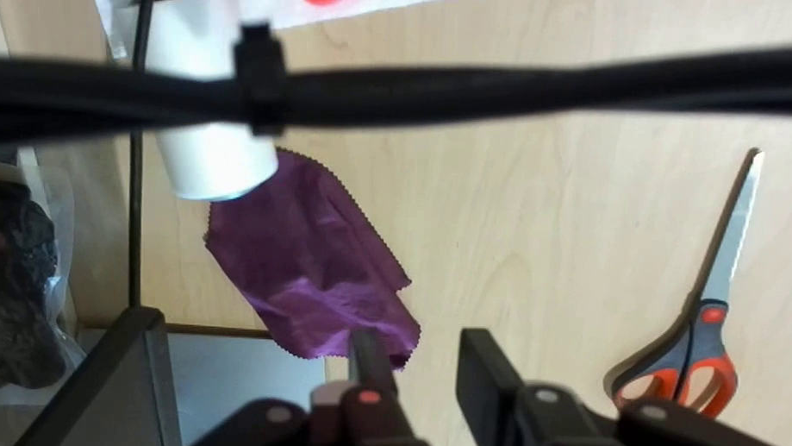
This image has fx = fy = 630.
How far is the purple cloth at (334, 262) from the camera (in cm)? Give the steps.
True span ≈ 10.7 cm
Endpoints: (260, 318), (376, 232)
Span in pixels = √((376 − 260)² + (318 − 232)²) = 144 px
Depth = focal length × true span ÷ span in pixels = 630 × 10.7 ÷ 144 = 46.8 cm
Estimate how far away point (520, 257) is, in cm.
41.6
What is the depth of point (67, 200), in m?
0.442
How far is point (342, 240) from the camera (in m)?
0.421
